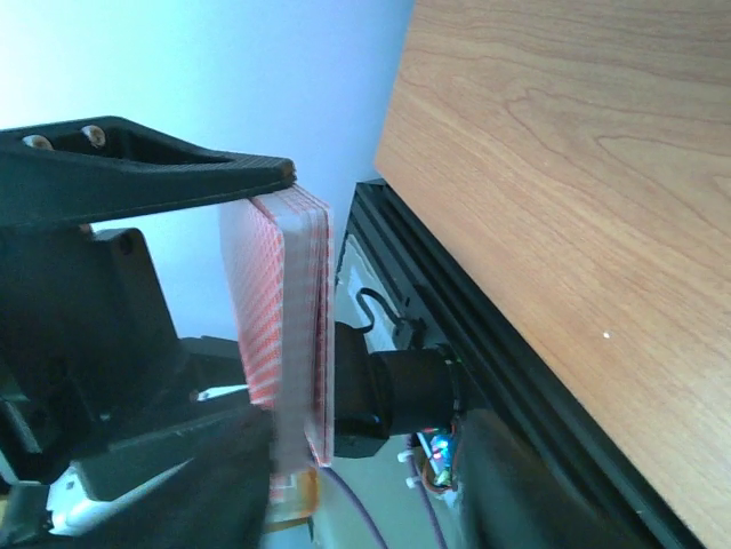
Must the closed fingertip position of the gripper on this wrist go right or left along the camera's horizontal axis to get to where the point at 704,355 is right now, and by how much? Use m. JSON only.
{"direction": "right", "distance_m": 0.139}

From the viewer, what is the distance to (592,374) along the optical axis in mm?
234

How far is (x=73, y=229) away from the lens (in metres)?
0.15

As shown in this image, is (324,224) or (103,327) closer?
(324,224)

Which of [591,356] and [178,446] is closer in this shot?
[178,446]

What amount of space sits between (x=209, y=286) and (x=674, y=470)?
1.767 ft

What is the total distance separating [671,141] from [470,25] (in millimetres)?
204

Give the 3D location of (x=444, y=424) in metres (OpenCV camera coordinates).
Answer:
(0.059, 0.112, 0.332)

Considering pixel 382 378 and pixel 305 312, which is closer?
pixel 305 312

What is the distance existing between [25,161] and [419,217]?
1.097 ft

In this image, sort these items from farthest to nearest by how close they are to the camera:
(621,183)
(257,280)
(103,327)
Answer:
1. (621,183)
2. (103,327)
3. (257,280)

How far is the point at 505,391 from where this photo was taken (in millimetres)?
303

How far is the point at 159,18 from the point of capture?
41.6 cm

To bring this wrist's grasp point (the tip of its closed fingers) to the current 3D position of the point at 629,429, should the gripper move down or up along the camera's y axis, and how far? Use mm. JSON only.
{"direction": "down", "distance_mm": 41}

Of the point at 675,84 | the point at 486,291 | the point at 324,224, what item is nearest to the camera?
the point at 324,224

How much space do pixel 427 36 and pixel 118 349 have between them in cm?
37.5

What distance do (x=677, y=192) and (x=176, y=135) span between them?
0.46 m

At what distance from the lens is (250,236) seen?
0.368 ft

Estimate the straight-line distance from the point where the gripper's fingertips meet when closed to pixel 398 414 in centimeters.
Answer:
22.7

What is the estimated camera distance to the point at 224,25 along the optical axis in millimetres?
434

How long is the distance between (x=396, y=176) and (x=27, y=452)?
0.38m

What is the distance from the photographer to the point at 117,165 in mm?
107

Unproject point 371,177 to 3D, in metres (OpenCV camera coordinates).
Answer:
(0.007, -0.123, 0.576)

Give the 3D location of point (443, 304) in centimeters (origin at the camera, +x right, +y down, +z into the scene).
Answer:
(6.5, 2.6, 37.5)

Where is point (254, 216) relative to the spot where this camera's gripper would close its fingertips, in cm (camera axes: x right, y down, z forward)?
(-2.7, -4.7, 1.0)

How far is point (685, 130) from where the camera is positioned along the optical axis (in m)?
0.19

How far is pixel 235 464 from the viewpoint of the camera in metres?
0.07
